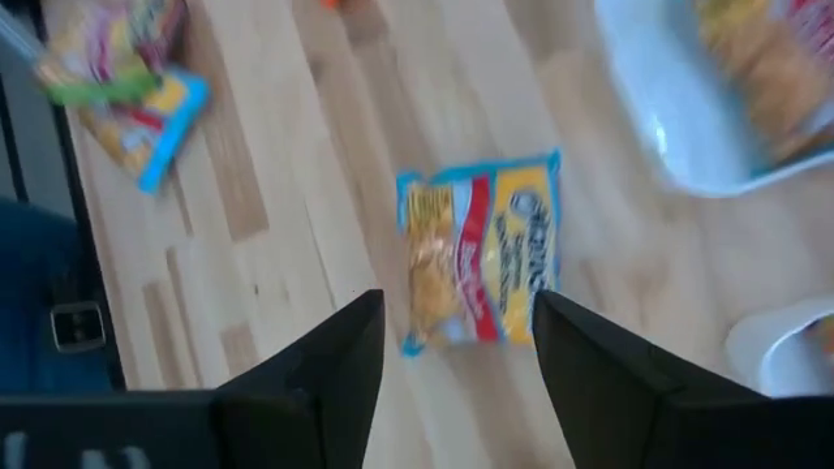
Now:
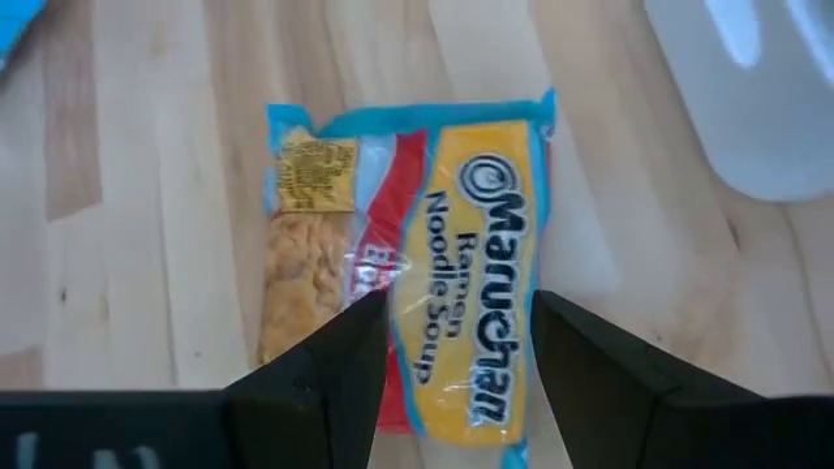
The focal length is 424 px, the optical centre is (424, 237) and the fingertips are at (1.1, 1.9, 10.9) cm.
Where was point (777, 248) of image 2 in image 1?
[691, 224]
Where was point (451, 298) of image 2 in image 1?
[512, 270]
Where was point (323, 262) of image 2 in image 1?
[440, 256]
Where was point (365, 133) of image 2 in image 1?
[455, 181]
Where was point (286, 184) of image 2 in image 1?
[413, 214]
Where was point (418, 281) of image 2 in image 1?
[494, 262]
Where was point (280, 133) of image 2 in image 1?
[405, 187]
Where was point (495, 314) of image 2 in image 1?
[537, 277]
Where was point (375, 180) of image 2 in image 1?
[464, 208]
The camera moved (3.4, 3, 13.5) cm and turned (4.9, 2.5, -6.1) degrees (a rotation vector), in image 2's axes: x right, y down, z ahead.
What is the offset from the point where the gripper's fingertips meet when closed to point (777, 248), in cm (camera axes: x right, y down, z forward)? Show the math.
Same point in image 1: (691, 224)
Lens distortion: small
Corrected for the turn = (691, 224) rotated by (-4.9, -2.5, 6.1) degrees = (665, 287)
Parallax in x = 665 - 777 = -112 px
Pixels from centre = 665 - 424 = 241 px
Depth = (focal length * move right - pixels from centre * move ahead) / parallax = (424 * 3.4 - 241 * 13.5) / (-112) = (1441.6 - 3253.5) / (-112) = -1811.9 / (-112) = 16.2 cm
Right of the camera ≈ 13.7 cm
Down from the camera ≈ 0.4 cm
From the fingertips = (right, down, depth) - fingertips = (13.7, 0.4, 16.2) - (1.1, 1.9, 10.9) = (12.6, -1.5, 5.3) cm
Between the fingers? no
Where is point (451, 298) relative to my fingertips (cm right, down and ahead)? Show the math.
Same point in image 1: (512, 270)
Lens distortion: small
Corrected for the turn = (512, 270) rotated by (-4.9, -2.5, 6.1) degrees = (488, 315)
Parallax in x = 488 - 451 = 37 px
Pixels from centre = 488 - 424 = 64 px
Depth = (focal length * move right - pixels from centre * move ahead) / parallax = (424 * 3.4 - 64 * 13.5) / 37 = (1441.6 - 864) / 37 = 577.6 / 37 = 15.6 cm
Right of the camera = (x - centre x) * depth / focal length = (451 - 424) * 15.6 / 424 = 1.0 cm
Down from the camera = (y - centre y) * depth / focal length = (298 - 237) * 15.6 / 424 = 2.2 cm
From the fingertips = (right, down, depth) - fingertips = (1.0, 2.2, 15.6) - (1.1, 1.9, 10.9) = (-0.1, 0.3, 4.7) cm
Between the fingers? no
